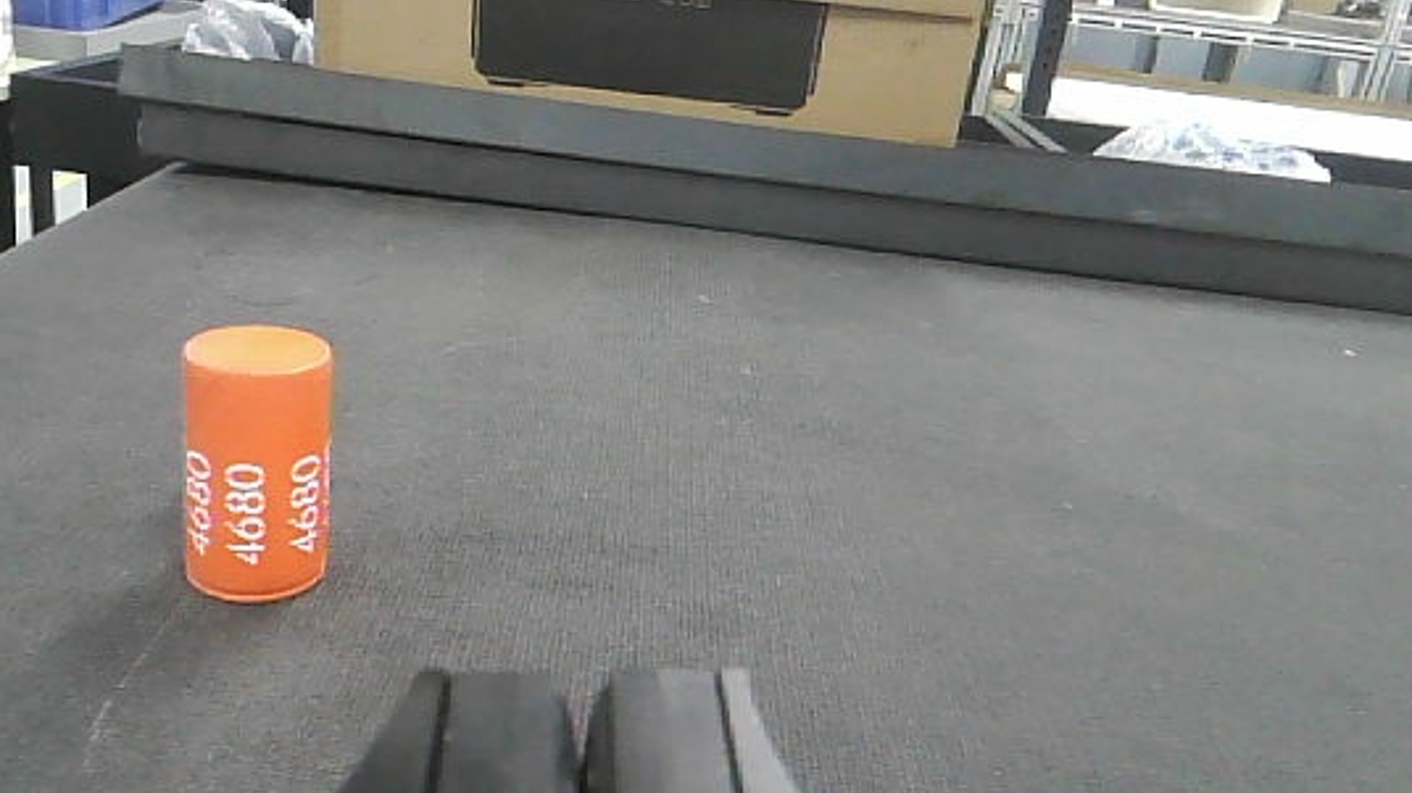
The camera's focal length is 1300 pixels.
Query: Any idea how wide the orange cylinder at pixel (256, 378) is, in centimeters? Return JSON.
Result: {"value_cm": 4.3}
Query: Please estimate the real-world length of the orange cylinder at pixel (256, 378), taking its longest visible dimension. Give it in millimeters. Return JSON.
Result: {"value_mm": 86}
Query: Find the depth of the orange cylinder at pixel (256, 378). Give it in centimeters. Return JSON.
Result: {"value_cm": 38.4}
